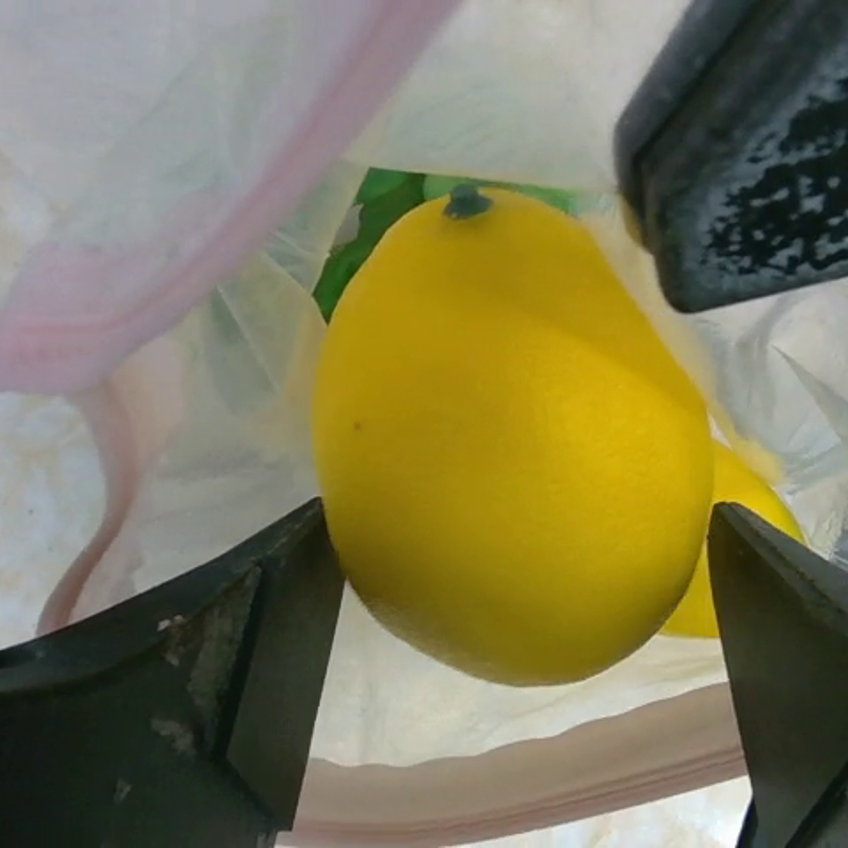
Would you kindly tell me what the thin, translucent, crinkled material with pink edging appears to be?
It appears to be a plastic bag.
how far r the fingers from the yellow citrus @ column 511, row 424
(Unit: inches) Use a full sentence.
Measured at the fingertips, my distance to the yellow citrus @ column 511, row 424 is 1.9 in.
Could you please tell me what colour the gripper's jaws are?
The gripper's jaws are black.
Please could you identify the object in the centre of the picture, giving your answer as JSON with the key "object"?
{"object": "lemon"}
